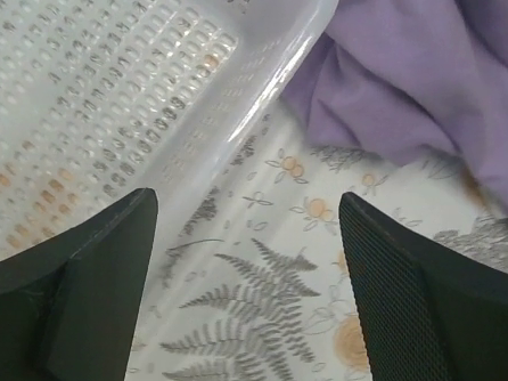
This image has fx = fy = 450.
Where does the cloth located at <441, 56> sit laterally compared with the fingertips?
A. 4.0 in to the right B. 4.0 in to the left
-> A
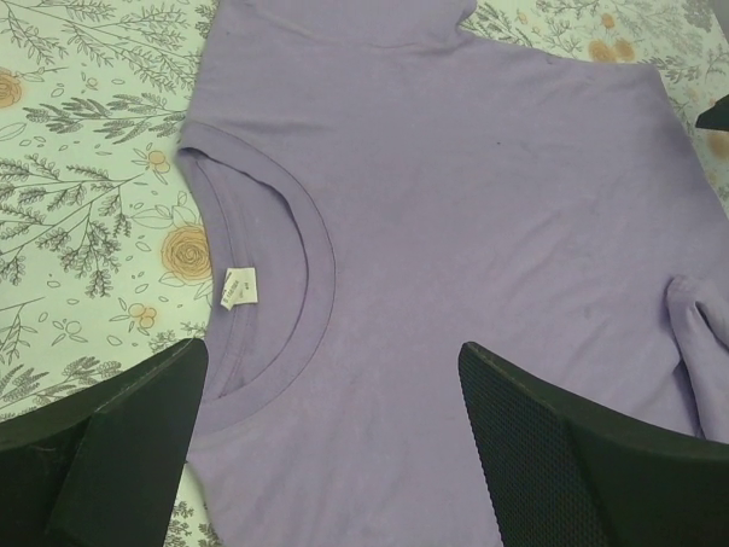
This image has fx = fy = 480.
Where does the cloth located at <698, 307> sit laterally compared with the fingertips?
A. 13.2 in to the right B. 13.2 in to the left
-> A
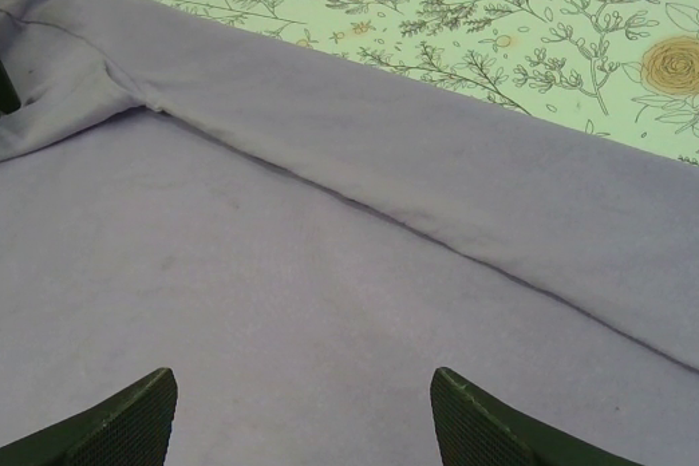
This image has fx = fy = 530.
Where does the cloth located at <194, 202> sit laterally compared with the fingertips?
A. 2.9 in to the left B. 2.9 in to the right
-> A
